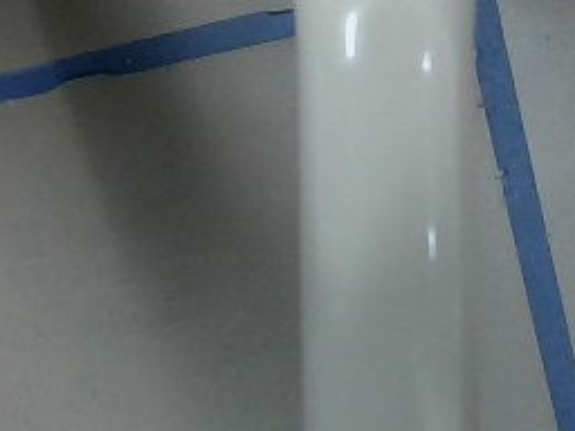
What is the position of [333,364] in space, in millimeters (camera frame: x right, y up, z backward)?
(6, -19, -132)

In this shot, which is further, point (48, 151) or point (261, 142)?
point (48, 151)

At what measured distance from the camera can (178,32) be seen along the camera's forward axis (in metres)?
0.325

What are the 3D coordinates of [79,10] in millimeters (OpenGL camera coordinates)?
(-67, 66, -333)

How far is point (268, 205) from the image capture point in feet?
1.101

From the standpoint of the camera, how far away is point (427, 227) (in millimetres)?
128

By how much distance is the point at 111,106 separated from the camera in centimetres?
34.2

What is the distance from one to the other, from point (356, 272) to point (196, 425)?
25.7cm

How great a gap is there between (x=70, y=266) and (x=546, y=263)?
0.164 meters

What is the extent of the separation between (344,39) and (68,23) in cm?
22.9

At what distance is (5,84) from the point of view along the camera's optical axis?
0.352 meters

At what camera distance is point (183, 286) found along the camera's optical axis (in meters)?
0.356

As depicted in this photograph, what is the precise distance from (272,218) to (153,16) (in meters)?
0.075

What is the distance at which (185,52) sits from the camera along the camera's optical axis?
327 millimetres

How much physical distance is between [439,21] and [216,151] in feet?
0.702

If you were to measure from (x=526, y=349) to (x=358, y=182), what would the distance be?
211mm

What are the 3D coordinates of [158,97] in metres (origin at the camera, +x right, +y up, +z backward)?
(-0.042, 0.038, -0.335)

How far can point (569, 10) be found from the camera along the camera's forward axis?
0.284m

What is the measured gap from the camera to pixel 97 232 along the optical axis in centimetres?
36.0
